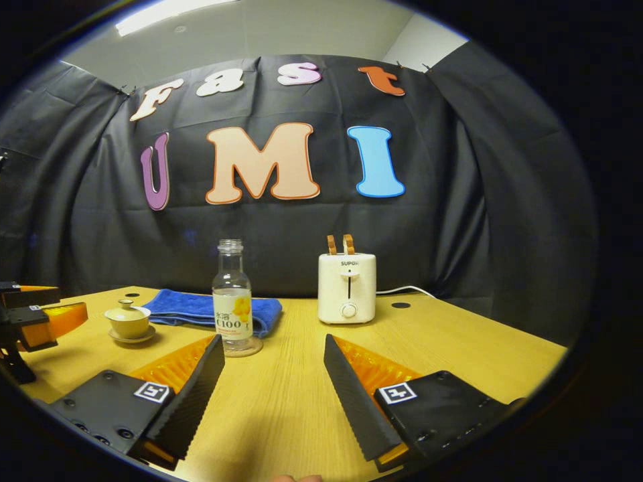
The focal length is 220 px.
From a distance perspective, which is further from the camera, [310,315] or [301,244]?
[301,244]

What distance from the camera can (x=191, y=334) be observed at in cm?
31.5

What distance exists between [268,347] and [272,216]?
0.430 meters

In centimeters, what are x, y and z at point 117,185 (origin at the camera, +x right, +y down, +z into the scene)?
(-83.1, -28.2, 55.2)

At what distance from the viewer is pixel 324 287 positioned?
43.3 cm

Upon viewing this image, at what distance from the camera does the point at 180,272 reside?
2.083ft

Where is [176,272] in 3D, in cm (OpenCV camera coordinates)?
(-52.1, 13.2, 63.4)

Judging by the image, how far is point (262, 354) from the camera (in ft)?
0.929

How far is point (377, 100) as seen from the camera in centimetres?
65.8

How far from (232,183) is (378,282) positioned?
1.913 feet

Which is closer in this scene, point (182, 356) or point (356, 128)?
point (182, 356)

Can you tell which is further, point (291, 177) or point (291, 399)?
point (291, 177)

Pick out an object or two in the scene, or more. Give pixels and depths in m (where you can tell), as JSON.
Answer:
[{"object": "white toaster", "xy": [347, 287], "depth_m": 0.414}, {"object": "teacup", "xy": [129, 321], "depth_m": 0.204}, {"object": "bottle", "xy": [232, 298], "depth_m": 0.279}, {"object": "table", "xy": [453, 347]}]

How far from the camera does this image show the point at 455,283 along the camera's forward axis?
0.655m

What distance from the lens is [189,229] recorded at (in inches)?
24.04

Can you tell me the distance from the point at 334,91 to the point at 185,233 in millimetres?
846

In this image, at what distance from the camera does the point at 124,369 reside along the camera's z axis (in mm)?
138

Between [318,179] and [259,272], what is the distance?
37.6 cm
